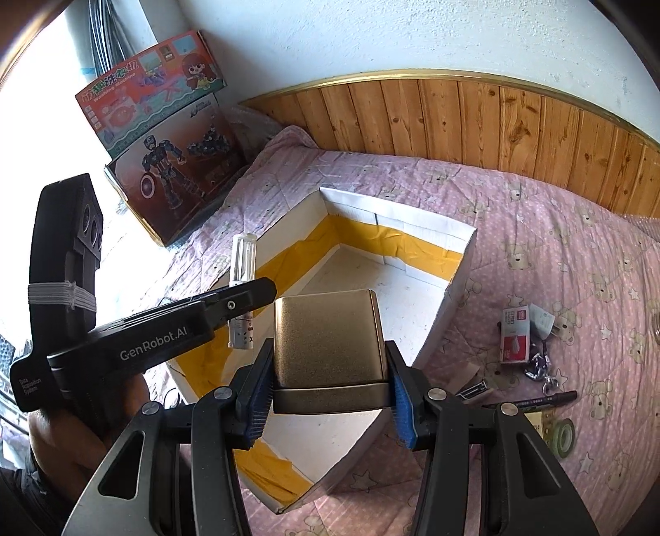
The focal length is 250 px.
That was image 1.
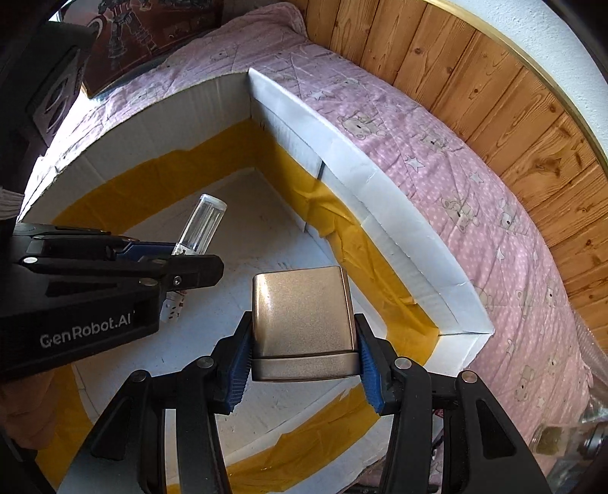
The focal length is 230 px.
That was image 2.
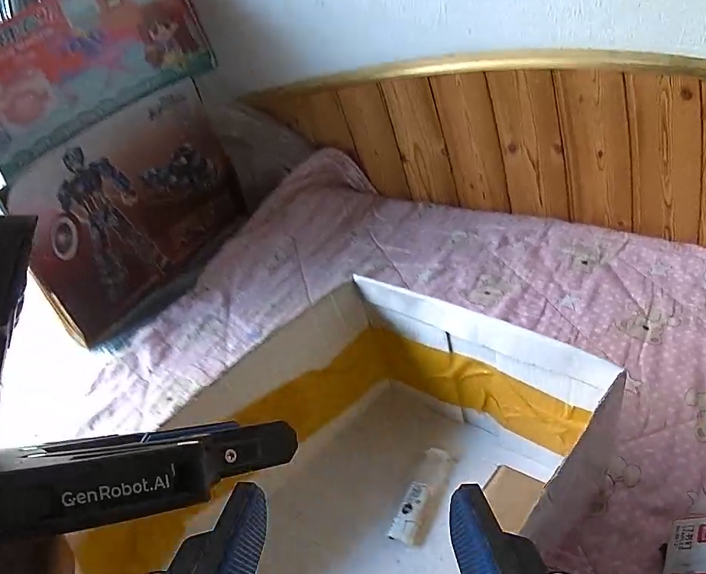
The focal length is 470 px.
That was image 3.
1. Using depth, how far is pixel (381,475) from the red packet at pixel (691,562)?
24.0 cm
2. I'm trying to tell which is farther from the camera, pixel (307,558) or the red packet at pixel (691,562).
pixel (307,558)
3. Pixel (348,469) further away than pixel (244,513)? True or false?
true
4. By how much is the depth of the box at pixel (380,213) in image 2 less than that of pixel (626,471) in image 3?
17.1 cm
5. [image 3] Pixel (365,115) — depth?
72.7 cm
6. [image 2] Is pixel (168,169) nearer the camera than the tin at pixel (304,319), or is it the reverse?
the tin at pixel (304,319)
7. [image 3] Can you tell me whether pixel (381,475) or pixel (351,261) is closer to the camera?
pixel (381,475)
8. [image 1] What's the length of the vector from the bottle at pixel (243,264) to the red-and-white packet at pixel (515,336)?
28.9 cm
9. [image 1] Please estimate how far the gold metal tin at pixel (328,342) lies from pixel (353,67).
64.3 cm
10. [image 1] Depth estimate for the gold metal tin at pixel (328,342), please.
10.0 cm
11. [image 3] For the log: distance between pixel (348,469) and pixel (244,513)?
28.2 cm
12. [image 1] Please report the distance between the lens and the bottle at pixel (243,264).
16.8 cm
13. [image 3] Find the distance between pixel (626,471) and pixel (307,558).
24.5 cm
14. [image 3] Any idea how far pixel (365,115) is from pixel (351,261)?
25.7 cm
